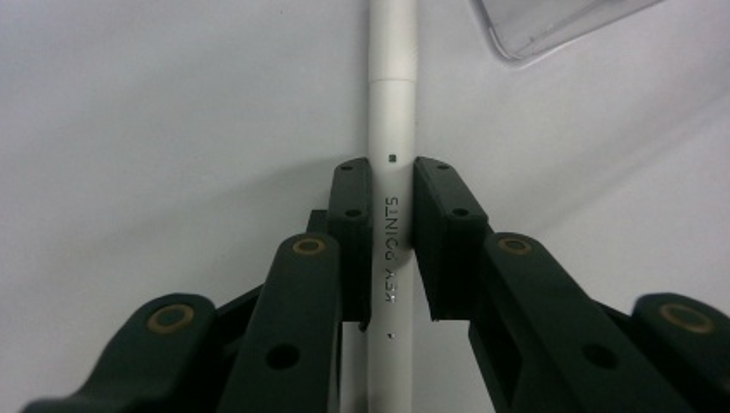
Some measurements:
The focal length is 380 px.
range offset the spot at pixel x=629, y=178 behind the white pen seen at x=391, y=104 - 3.3 centimeters
front-most of the spot at pixel x=355, y=343, the spot at pixel x=711, y=62 - the spot at pixel x=355, y=343
nearer the camera, the spot at pixel x=703, y=258 or the spot at pixel x=129, y=90 - the spot at pixel x=129, y=90
depth to the spot at pixel x=512, y=86 - 11.4 centimeters
